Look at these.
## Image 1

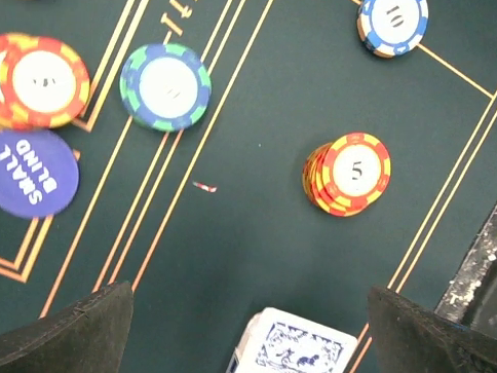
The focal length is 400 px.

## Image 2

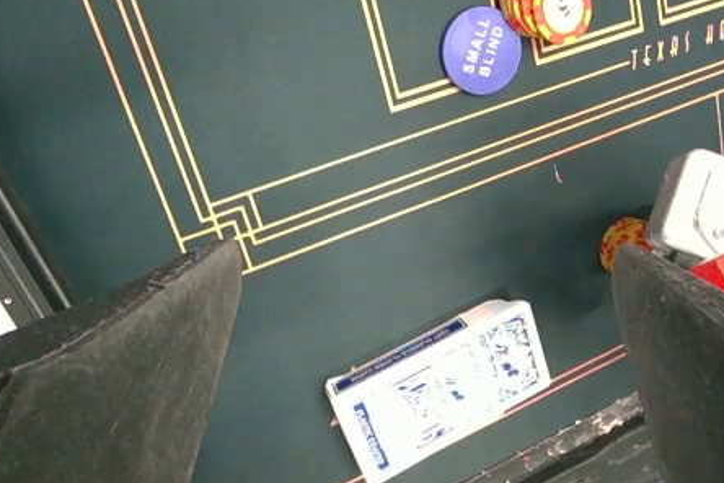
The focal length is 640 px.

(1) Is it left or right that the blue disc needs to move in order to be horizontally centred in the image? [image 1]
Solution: right
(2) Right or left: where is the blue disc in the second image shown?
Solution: right
